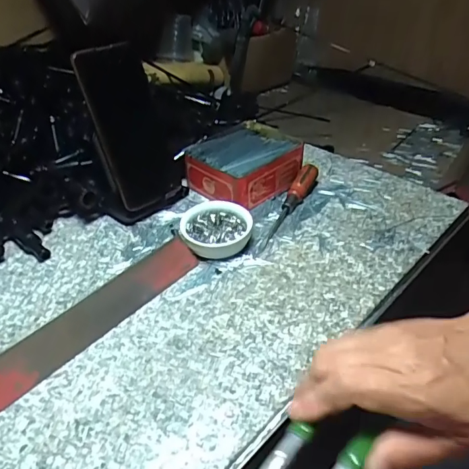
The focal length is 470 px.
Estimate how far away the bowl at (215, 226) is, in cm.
48.1
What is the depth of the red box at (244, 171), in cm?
57.1
